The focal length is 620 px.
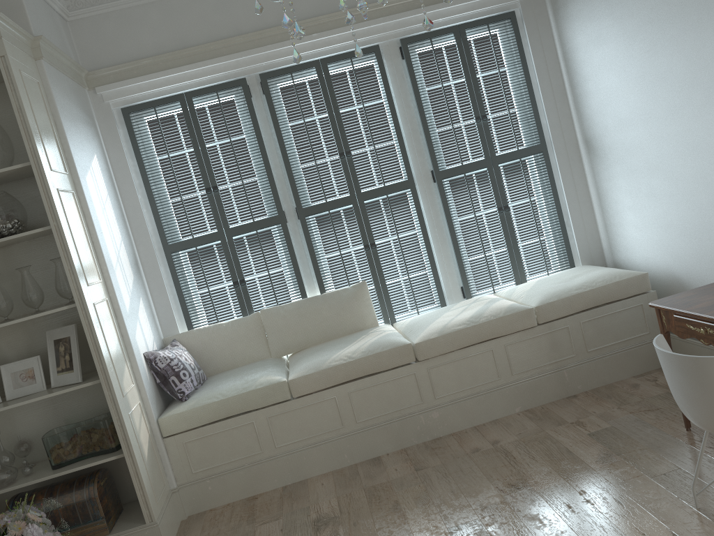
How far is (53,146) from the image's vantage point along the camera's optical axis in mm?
3255

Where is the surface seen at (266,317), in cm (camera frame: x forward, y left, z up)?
(429, 63, -35)

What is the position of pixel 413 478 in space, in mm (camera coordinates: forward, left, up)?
(3340, -303, -1136)

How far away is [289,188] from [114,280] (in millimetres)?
1398

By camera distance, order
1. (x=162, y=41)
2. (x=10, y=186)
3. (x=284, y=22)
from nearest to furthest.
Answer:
(x=284, y=22) < (x=10, y=186) < (x=162, y=41)

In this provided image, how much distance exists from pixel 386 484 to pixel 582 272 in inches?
78.4

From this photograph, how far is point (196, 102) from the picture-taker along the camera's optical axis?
14.0 ft

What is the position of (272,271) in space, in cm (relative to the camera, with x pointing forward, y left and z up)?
(447, 61, -3)

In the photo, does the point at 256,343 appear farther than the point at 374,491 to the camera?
Yes

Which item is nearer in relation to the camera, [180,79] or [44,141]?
[44,141]

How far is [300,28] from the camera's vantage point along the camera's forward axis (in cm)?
135

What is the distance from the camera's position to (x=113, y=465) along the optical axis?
3534 millimetres

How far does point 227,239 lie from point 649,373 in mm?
2903

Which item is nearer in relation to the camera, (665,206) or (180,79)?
(665,206)

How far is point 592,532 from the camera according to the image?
2.46m

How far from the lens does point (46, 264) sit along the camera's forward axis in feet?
11.2

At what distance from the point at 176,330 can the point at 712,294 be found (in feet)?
10.7

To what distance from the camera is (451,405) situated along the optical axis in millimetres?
3791

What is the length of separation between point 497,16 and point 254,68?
69.5 inches

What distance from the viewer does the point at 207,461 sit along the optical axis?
364cm

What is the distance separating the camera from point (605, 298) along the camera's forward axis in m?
3.86

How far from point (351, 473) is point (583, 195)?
263 centimetres

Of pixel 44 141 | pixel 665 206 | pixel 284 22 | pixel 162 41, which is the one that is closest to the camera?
pixel 284 22
